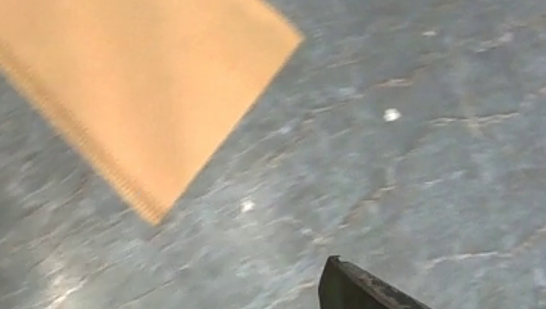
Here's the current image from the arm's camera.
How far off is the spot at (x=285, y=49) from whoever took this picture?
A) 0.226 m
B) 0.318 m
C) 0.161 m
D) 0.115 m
B
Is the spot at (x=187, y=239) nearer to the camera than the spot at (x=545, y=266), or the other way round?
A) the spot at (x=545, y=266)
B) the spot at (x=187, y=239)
B
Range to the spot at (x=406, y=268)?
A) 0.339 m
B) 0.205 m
A
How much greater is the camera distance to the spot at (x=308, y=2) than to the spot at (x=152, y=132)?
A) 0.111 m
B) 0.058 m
B
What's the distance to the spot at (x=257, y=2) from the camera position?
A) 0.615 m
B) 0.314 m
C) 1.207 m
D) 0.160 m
B
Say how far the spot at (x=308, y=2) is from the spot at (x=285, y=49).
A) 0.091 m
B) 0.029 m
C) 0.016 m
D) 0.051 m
B
